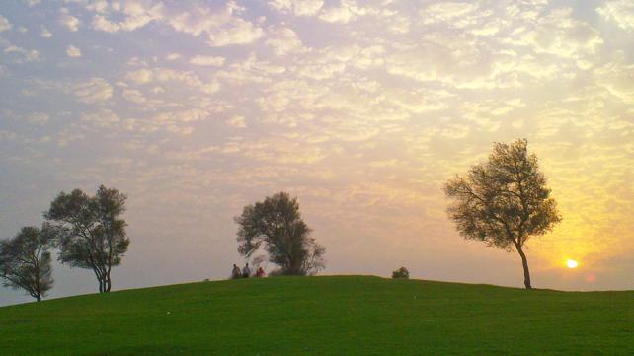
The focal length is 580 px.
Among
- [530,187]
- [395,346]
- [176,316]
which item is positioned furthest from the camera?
[530,187]

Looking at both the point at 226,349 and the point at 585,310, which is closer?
the point at 226,349

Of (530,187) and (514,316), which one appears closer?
(514,316)

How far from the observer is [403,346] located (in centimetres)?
2612

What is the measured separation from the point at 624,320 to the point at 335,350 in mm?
16722

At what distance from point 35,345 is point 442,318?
76.1 feet

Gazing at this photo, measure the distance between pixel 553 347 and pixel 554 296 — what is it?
2758cm

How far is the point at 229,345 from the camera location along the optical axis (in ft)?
92.6

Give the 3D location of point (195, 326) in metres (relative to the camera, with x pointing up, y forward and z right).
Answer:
(-9.16, 35.56, -7.50)

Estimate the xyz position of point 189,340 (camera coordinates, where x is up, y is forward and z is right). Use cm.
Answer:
(-853, 3028, -669)

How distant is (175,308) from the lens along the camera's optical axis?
1806 inches

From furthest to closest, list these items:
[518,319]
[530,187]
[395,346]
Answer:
1. [530,187]
2. [518,319]
3. [395,346]

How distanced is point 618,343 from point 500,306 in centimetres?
1609

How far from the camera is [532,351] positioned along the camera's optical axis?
2378 cm

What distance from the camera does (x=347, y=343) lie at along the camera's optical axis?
90.2 ft

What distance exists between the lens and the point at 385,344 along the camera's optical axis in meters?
26.8

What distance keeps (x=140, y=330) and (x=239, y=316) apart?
23.5 ft

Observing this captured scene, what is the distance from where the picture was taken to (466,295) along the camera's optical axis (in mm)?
49719

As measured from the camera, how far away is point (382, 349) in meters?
25.6

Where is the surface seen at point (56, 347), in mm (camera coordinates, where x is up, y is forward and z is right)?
(-8829, 30078, -13525)

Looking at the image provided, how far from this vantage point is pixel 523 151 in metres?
70.2

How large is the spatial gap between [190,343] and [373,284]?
32141 mm

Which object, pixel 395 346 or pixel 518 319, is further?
pixel 518 319
